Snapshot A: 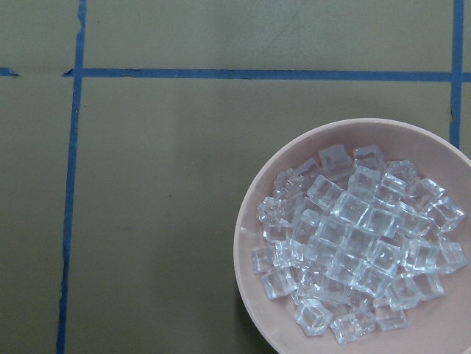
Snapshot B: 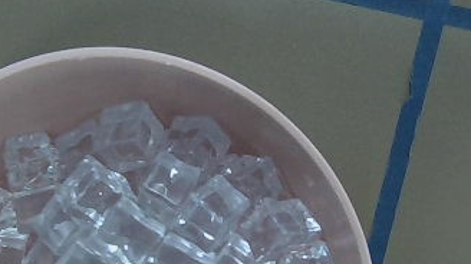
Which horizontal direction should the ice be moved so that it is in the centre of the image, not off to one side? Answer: right
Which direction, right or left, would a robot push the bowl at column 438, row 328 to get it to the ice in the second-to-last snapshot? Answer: left
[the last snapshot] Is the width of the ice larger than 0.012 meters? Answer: yes
